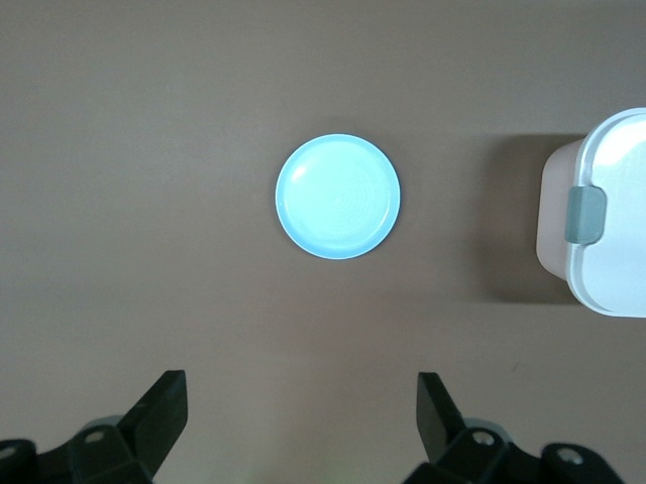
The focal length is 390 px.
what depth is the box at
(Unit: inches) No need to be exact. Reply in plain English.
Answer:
I'd estimate 17in.
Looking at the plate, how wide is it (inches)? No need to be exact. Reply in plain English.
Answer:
I'd say 7in.
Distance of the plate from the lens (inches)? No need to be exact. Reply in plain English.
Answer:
23in, roughly.
